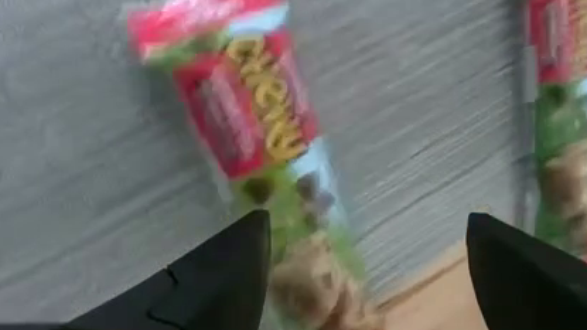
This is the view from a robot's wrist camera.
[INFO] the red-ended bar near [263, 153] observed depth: 0.110 m
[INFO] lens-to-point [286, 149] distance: 0.112 m
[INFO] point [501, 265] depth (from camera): 0.086 m
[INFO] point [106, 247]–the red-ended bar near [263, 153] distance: 0.051 m
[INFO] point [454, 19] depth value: 0.144 m
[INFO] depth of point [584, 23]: 0.143 m
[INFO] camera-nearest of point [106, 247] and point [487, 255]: point [487, 255]
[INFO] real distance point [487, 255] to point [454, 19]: 0.085 m
